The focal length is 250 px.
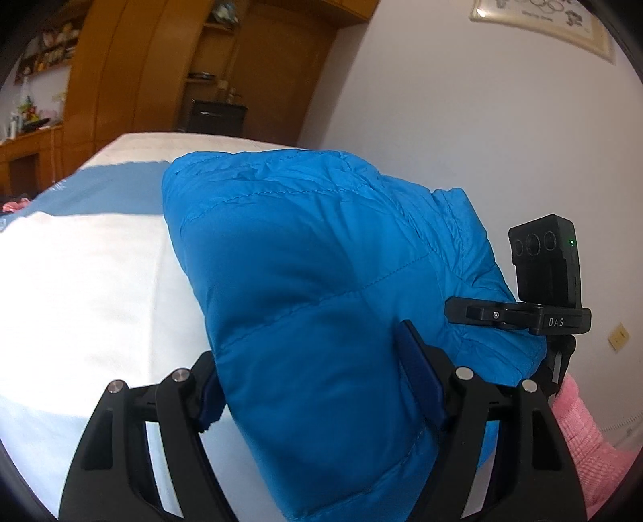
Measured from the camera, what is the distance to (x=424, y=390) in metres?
0.073

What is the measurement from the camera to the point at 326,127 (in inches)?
80.63

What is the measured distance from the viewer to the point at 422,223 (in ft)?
0.542

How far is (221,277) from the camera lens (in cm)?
9.2

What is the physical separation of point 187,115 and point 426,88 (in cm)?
169.2

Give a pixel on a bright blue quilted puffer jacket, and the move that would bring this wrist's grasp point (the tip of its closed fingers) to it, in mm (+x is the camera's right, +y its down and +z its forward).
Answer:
(314, 261), offset (-2, -35, -21)

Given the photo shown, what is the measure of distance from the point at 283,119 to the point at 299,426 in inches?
109.98

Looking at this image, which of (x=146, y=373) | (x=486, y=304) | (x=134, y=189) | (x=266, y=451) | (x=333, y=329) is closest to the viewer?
(x=266, y=451)

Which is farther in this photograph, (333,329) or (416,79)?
(416,79)

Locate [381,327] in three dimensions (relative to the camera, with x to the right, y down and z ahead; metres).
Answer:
(0.028, 0.030, 0.108)

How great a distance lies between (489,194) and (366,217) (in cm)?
106.3

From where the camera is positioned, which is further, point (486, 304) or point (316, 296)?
point (486, 304)

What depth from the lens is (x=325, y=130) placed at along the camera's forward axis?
2.064 meters

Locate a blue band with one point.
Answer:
(105, 188)

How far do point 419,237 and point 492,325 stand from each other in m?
0.076

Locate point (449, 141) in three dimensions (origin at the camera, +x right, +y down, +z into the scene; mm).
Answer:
(662, -619, 1018)

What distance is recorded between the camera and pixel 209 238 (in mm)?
104

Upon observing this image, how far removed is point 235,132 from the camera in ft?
5.095

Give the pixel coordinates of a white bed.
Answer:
[80,289]

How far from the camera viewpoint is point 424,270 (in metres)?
0.140
